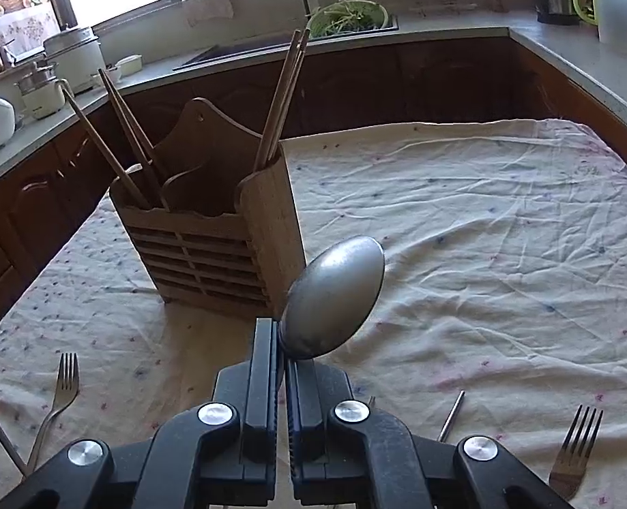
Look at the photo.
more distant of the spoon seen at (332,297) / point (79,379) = Point (79,379).
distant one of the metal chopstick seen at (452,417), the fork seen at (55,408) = The fork.
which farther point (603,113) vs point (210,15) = Point (210,15).
